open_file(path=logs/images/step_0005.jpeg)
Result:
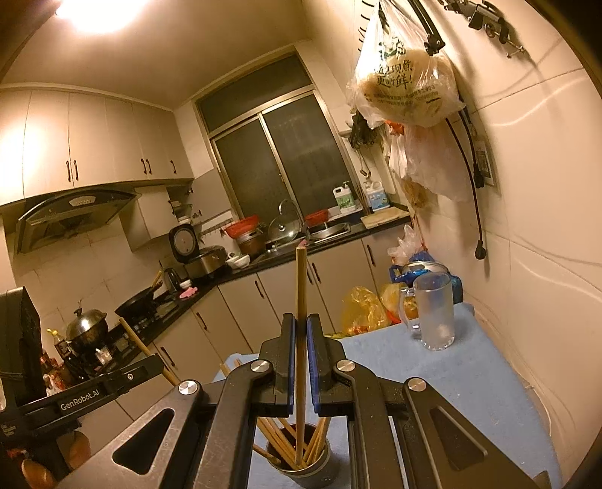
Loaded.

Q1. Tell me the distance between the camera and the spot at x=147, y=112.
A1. 1.41 m

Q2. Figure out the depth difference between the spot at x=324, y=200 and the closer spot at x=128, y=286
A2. 0.57 m

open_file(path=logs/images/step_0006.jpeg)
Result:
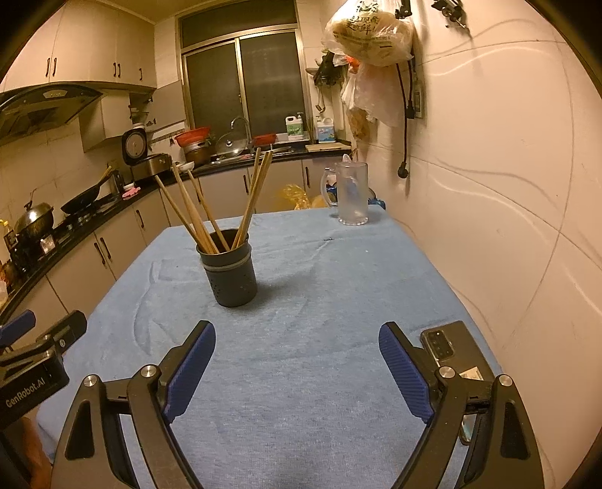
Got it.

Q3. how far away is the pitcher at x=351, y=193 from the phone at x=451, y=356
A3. 0.42 m

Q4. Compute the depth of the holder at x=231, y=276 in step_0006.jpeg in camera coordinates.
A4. 0.32 m

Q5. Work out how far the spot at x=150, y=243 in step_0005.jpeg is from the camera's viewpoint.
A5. 1.59 m

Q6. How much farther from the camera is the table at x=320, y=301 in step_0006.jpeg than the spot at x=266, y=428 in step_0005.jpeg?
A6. 0.10 m

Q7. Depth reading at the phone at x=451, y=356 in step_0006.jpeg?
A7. 0.21 m

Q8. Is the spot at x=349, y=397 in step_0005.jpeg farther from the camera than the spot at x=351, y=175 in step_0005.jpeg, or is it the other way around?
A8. The spot at x=351, y=175 in step_0005.jpeg

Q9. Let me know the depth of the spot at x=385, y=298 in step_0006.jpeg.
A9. 0.33 m

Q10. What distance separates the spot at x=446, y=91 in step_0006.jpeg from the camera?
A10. 0.35 m

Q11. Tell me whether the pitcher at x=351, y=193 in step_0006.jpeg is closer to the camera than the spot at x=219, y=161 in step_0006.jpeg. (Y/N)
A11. Y

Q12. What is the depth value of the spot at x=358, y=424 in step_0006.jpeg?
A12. 0.18 m

